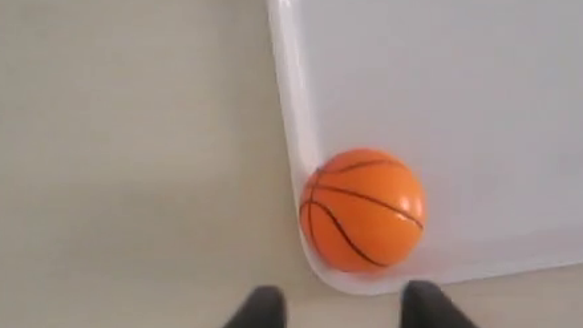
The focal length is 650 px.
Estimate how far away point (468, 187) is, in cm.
34.8
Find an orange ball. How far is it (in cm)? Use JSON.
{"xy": [363, 210], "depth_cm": 28.1}
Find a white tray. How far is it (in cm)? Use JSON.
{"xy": [558, 71], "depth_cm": 37.0}
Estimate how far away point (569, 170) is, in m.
0.357
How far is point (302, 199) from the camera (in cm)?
30.2
